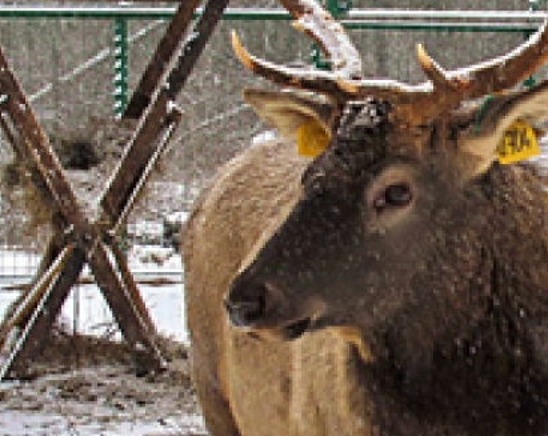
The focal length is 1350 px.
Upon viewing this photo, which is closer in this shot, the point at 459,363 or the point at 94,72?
the point at 459,363

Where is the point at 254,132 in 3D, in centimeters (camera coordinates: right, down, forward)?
(-21, -91, 1440)

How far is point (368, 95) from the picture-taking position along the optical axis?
310 cm

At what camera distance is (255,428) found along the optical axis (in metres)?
3.73

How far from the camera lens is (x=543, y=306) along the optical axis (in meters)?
3.22

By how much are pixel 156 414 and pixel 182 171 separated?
6.58 meters

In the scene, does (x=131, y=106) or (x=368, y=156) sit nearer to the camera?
(x=368, y=156)

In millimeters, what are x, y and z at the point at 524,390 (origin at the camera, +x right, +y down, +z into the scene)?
(588, 403, 3156)

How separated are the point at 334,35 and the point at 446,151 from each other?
0.74m

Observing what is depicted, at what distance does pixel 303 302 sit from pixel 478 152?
57cm

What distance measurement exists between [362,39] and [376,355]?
38.9ft

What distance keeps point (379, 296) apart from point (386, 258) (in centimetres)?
9

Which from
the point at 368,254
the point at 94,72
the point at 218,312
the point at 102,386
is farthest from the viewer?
the point at 94,72

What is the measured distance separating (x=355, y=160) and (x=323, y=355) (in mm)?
533

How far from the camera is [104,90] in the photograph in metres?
15.0

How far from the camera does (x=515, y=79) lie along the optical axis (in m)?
3.15

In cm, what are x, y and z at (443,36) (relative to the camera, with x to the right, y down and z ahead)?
(201, -215, 1584)

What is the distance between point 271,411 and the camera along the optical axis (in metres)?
3.59

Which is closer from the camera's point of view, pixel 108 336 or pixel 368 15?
pixel 108 336

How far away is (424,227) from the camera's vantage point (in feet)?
10.1

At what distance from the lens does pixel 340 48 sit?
3624 millimetres

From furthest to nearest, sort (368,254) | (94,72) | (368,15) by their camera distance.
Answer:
1. (94,72)
2. (368,15)
3. (368,254)

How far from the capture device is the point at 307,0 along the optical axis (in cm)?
387
